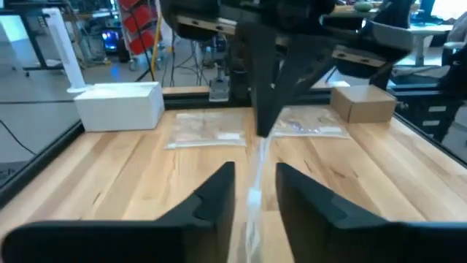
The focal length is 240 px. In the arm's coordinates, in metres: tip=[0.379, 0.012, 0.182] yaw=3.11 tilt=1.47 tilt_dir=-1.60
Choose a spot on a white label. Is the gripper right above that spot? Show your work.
White label: at (228, 135)
Where the gripper would land: below the image
Error right in the image ≈ -0.032 m
Error up in the image ≈ 0.358 m
Image right, in the arm's axes = (cos(yaw), sin(yaw)) = (cos(3.11), sin(3.11)) = (-1.000, 0.032)
Image up, in the arm's axes = (-sin(yaw), cos(yaw)) = (-0.032, -1.000)
Move = error right × image right + error up × image up = -0.032 × (-1.000, 0.032) + 0.358 × (-0.032, -1.000) = (0.021, -0.359) m
New position = tip + move = (0.379, 0.012) + (0.021, -0.359) = (0.400, -0.347) m
Length of the move = √(0.021² + (-0.359)²) = 0.360 m
Lined up (within 0.02 m)? 0.360 ≥ 0.02, so no
